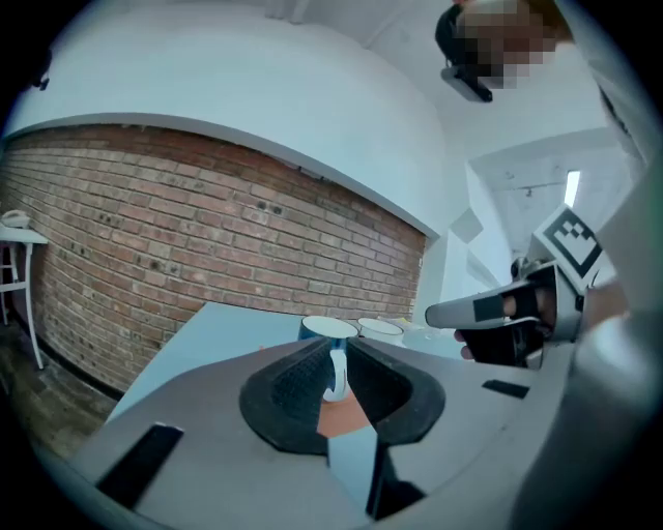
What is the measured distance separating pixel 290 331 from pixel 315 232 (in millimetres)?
441

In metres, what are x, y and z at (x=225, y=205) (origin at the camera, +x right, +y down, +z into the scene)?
(-0.439, -0.238, 0.536)

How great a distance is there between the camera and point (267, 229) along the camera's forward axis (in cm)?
62.1

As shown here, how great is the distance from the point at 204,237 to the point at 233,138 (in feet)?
1.374

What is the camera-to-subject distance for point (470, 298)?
0.112 meters

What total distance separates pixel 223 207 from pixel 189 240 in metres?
0.190

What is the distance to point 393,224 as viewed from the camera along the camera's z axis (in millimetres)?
944

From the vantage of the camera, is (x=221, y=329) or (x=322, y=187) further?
(x=322, y=187)

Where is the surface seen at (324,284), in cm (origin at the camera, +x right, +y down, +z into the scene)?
(-4.5, 9.6, 74.5)

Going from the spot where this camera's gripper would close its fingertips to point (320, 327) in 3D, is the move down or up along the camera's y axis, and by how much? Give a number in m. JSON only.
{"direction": "down", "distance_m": 0.024}

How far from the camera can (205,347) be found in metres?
0.267

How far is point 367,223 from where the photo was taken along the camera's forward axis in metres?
0.851

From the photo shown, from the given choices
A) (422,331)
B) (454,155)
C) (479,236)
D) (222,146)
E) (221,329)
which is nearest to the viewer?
(221,329)

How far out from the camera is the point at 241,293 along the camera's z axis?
580 millimetres

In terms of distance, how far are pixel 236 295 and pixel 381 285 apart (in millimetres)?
761

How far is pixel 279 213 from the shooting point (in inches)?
25.14

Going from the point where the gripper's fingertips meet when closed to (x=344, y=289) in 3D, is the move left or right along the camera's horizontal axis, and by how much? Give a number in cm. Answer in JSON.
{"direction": "right", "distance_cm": 4.5}

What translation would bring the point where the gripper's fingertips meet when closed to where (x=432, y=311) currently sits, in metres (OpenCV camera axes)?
(0.095, -0.004, 0.036)

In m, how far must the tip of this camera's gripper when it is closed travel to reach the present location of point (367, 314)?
0.815

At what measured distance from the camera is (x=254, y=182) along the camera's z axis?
0.582 m

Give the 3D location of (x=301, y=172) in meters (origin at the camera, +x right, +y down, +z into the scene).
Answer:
(-0.152, -0.436, 0.672)

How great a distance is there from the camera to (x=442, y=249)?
0.970m

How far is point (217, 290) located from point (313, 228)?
0.491m

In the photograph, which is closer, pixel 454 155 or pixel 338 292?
pixel 338 292

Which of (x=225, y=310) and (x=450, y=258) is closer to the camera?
(x=225, y=310)

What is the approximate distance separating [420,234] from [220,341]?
127.1cm

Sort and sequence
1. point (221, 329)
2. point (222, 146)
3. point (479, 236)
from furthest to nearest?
1. point (479, 236)
2. point (222, 146)
3. point (221, 329)
